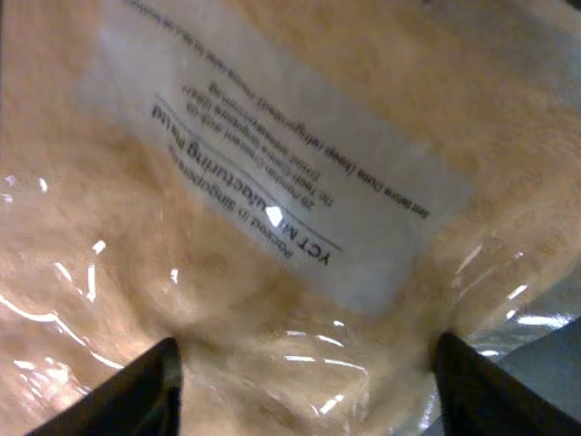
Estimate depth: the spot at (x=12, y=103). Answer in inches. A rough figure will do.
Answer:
Around 3 in.
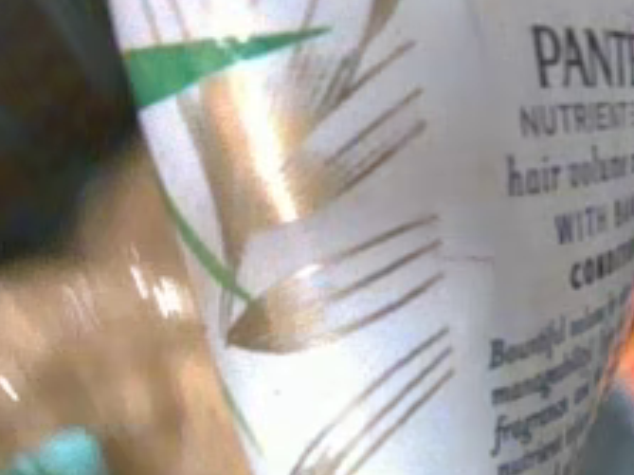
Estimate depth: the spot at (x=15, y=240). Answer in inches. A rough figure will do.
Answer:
Around 12 in.
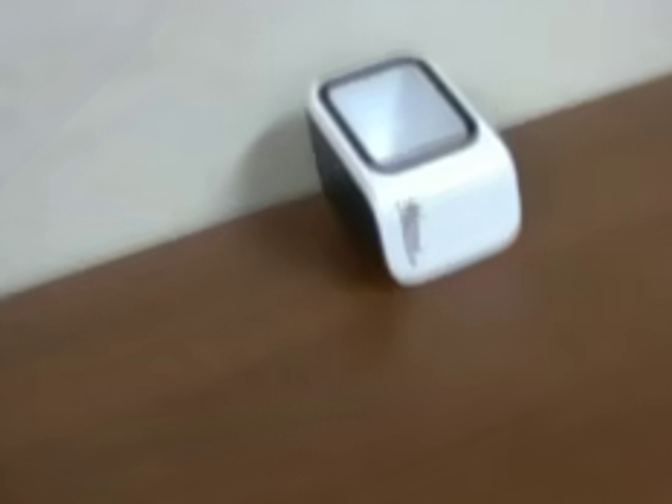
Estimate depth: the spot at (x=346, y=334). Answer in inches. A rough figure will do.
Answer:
Around 20 in.
